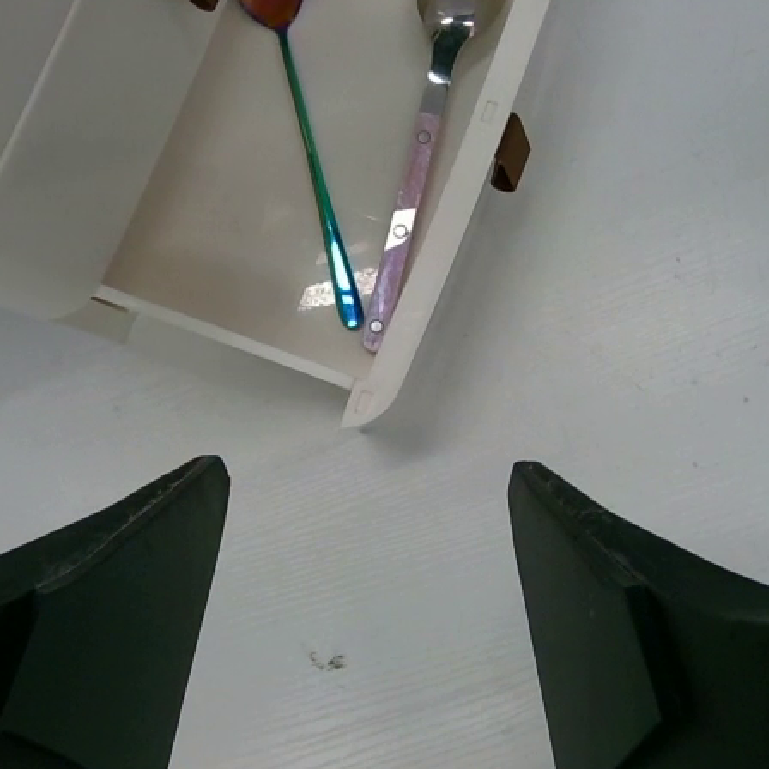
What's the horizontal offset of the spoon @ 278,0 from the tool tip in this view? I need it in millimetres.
left by 51 mm
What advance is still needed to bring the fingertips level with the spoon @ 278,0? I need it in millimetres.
272 mm
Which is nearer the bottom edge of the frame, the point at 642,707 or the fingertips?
the point at 642,707
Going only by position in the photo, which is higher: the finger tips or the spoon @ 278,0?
the spoon @ 278,0
